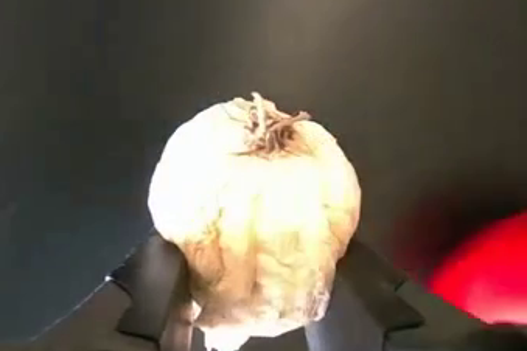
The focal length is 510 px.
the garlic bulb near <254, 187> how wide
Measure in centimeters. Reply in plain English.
The span of the garlic bulb near <254, 187> from edge to edge is 3.4 centimeters.
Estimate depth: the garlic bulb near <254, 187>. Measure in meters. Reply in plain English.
The garlic bulb near <254, 187> has a depth from the camera of 0.084 meters.
